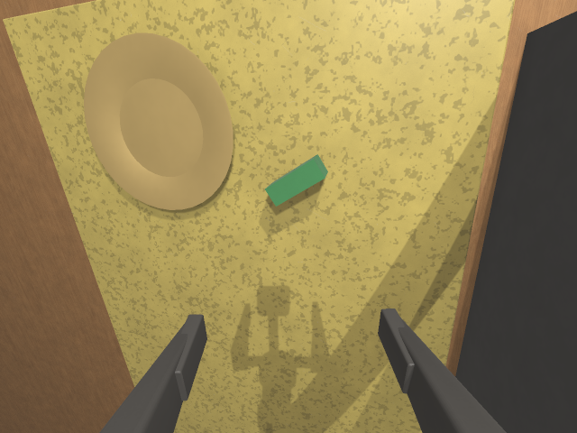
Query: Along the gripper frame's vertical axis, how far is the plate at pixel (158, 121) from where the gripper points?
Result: Roughly 86 mm up.
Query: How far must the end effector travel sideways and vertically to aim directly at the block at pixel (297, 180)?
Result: Roughly 13 mm to the right and 20 mm up.
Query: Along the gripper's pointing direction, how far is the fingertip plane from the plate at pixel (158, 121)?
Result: Around 304 mm to go.
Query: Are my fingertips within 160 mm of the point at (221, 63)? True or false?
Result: false
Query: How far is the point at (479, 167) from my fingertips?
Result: Roughly 307 mm.
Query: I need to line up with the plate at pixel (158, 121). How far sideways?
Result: 182 mm to the left, roughly.
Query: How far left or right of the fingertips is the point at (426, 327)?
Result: 211 mm to the right, approximately.
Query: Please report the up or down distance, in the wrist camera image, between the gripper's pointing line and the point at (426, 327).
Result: Target offset 204 mm down.
